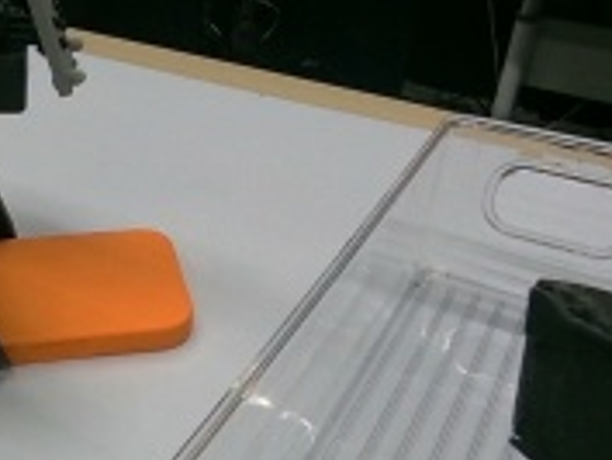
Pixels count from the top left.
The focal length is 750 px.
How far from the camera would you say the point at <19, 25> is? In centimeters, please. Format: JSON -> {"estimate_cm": 22.5}
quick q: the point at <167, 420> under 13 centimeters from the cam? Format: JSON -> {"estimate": false}
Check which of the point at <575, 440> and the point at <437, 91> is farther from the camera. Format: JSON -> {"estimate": "point at <437, 91>"}
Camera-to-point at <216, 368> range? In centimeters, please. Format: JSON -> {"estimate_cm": 28.1}
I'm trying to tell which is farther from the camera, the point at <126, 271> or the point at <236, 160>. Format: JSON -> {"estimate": "point at <236, 160>"}
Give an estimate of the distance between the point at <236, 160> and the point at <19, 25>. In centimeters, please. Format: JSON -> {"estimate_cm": 21.5}
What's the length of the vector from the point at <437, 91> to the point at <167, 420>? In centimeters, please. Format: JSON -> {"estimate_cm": 193.3}
